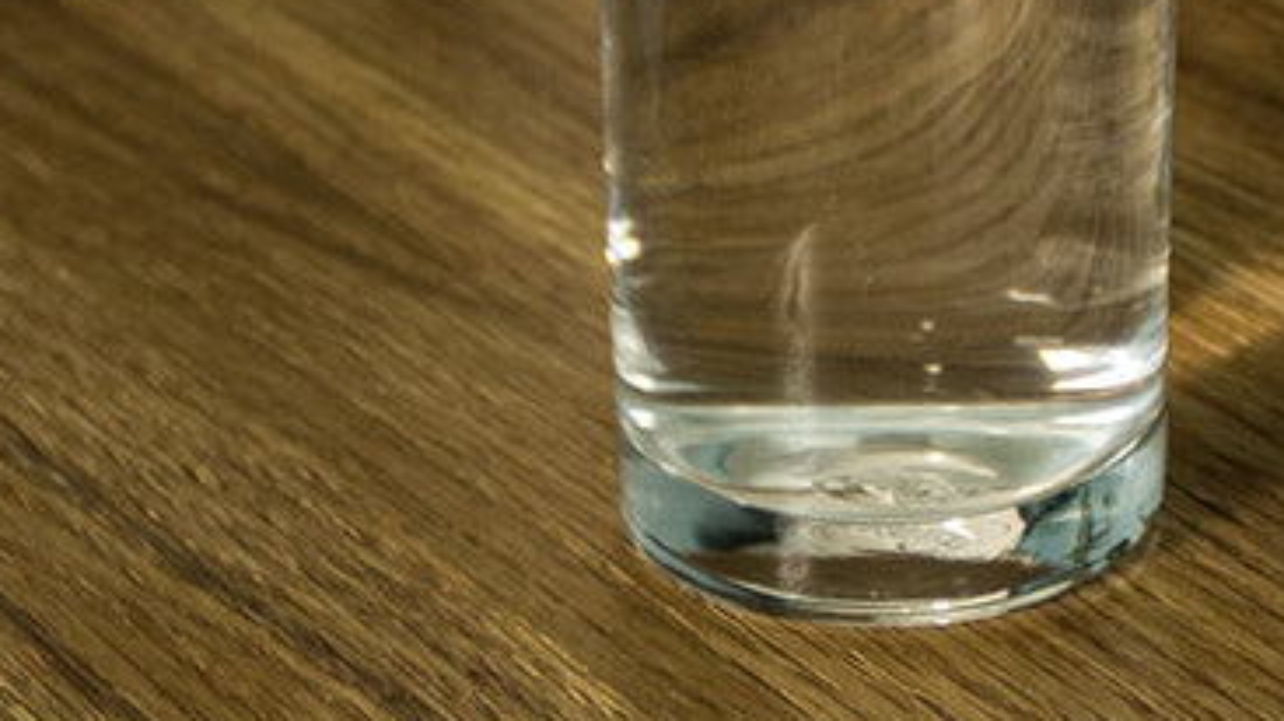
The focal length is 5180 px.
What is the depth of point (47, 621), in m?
0.65
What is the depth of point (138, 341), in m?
0.72
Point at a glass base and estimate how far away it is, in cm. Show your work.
Location: (890, 544)
Edges: (638, 544), (1142, 537)
Span in the image = sqrt((1142 - 638)^2 + (544 - 537)^2) = 504 px
Real span: about 6.2 cm
Distance from the camera = focal length * real span / span in the image = 5180 * 6.2 / 504 = 63.7 cm
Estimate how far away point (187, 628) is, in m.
0.64
